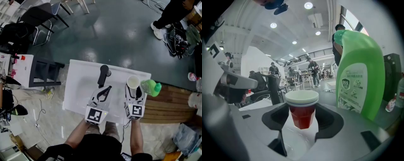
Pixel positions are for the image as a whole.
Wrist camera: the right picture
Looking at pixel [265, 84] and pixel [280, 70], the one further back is pixel [280, 70].
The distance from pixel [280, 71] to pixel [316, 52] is 473 centimetres.
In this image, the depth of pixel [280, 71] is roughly 484 centimetres.
